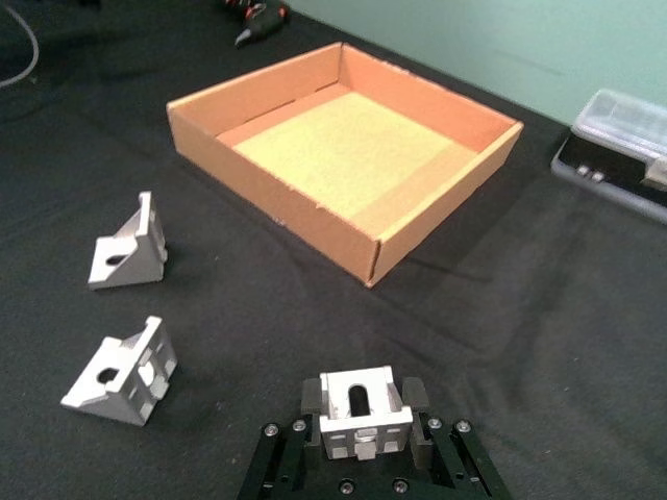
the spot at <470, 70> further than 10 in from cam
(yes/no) yes
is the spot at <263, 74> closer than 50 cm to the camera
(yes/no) yes
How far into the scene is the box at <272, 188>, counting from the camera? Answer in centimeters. The depth is 26.7 cm.
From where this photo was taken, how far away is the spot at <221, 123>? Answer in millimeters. The spot at <221, 123> sits about 345 mm away.
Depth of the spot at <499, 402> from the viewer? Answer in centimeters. Around 21.3 cm.
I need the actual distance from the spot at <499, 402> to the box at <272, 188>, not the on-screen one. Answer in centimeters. Best guess: 18.3 cm.
